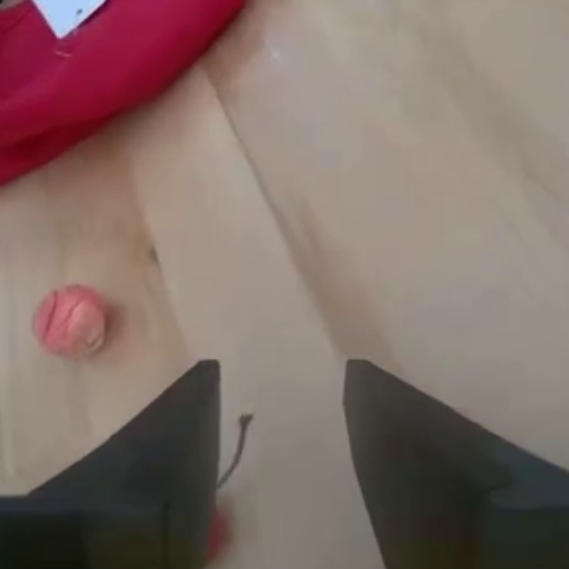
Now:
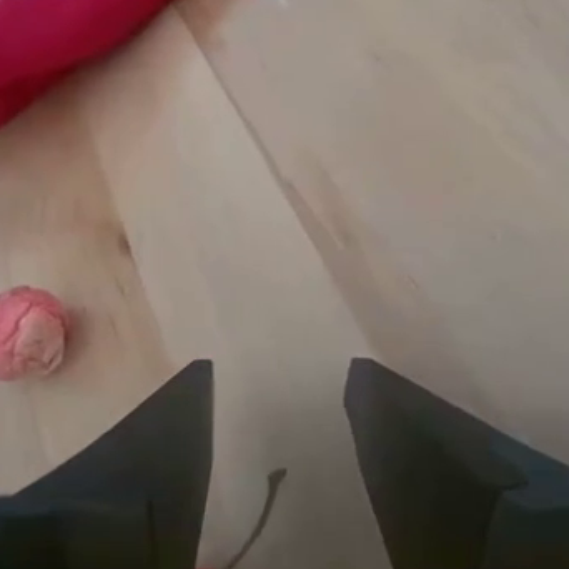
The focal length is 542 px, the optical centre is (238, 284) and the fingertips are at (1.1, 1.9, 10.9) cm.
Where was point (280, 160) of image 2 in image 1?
[272, 189]
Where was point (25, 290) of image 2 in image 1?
[77, 287]
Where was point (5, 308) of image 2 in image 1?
[62, 301]
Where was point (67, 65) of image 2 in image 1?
[116, 108]
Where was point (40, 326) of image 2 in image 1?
[87, 316]
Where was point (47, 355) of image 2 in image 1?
[91, 338]
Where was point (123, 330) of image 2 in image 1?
[151, 321]
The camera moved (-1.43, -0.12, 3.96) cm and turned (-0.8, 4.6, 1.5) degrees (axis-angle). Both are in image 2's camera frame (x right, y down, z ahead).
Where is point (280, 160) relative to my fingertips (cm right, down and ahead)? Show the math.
Same point in image 1: (272, 189)
Lens distortion: small
With the camera's turn undone = (272, 189) rotated by (0.8, -4.6, -1.5) degrees = (226, 181)
Shift in x = 226 − 280 = -54 px
Pixels from centre = 226 − 238 = -12 px
Depth = (focal length × move right − pixels from centre × move ahead) / shift = (542 × (-1.43) − (-12) × 3.96) / (-54) = (-775.06 − (-47.52)) / (-54) = -727.54 / (-54) = 13.5 cm
Right of the camera = (x − centre x) × depth / focal length = (280 − 238) × 13.5 / 542 = 1.0 cm
Down from the camera = (y − centre y) × depth / focal length = (160 − 284) × 13.5 / 542 = -3.1 cm
Offset = (right, down, depth) − fingertips = (1.0, -3.1, 13.5) − (1.1, 1.9, 10.9) = (-0.1, -5.0, 2.6) cm
Between the fingers? no
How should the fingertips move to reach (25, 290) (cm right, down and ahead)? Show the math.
Same point in image 1: (77, 287)
Lens distortion: small
With the camera's turn undone = (77, 287) rotated by (0.8, -4.6, -1.5) degrees = (28, 284)
Shift in y = 284 − 290 = -6 px, too small to triangulate
Depth by eye ≈ 14.7 cm
Right of the camera = (x − centre x) × depth / focal length = (25 − 238) × 14.7 / 542 = -5.8 cm
Down from the camera = (y − centre y) × depth / focal length = (290 − 284) × 14.7 / 542 = 0.2 cm
Offset = (right, down, depth) − fingertips = (-5.8, 0.2, 14.7) − (1.1, 1.9, 10.9) = (-6.9, -1.7, 3.8) cm
Between the fingers? no
